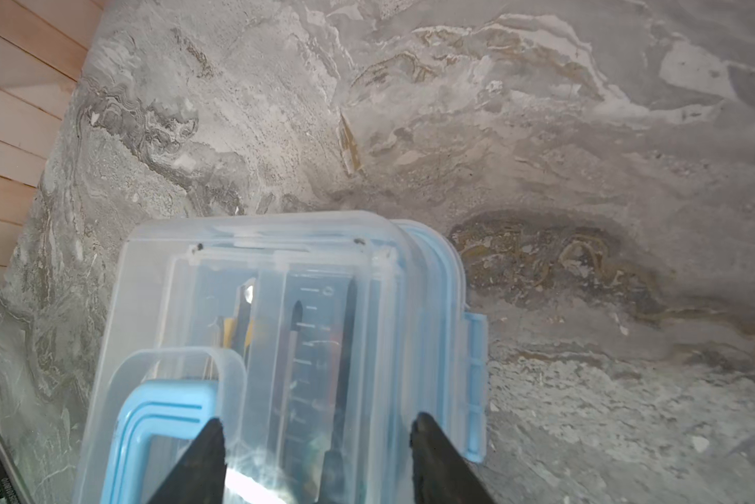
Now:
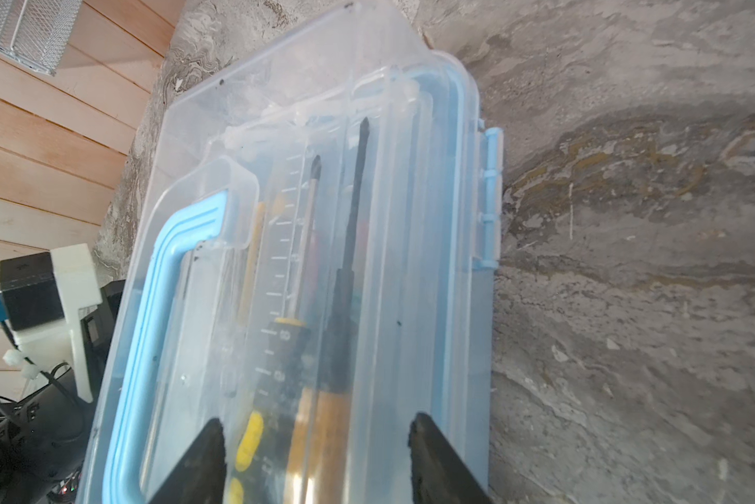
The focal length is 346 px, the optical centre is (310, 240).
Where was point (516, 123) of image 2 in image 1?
[419, 210]
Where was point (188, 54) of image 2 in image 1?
[105, 87]
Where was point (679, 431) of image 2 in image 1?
[538, 476]
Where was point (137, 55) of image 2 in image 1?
[42, 79]
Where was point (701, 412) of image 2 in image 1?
[551, 461]
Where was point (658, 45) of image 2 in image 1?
[518, 161]
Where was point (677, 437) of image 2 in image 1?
[537, 482]
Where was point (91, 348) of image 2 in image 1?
moved
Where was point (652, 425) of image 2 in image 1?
[521, 473]
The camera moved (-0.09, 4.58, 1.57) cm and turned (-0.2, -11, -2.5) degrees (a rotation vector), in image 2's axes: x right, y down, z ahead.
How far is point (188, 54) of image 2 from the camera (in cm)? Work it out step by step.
Match in image 1: (105, 87)
Lens distortion: small, but non-square pixels can throw off triangulation
Estimated depth ≈ 51.6 cm
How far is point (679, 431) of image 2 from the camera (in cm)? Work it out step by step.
Match in image 1: (538, 476)
Lens distortion: small, but non-square pixels can throw off triangulation
Estimated depth ≈ 12.7 cm
